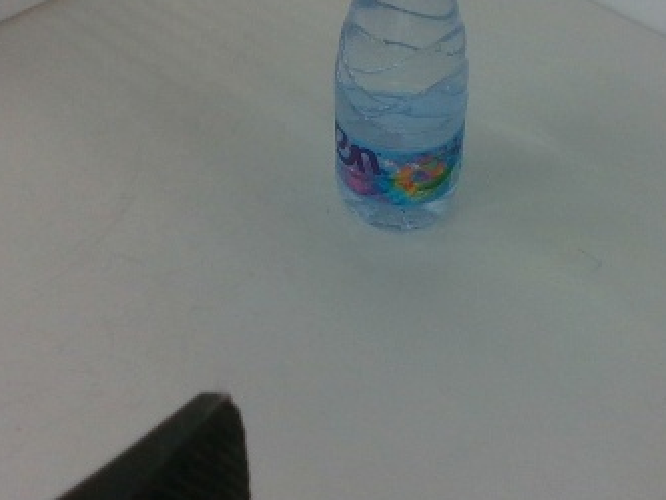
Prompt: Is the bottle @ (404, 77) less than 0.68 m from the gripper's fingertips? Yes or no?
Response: yes

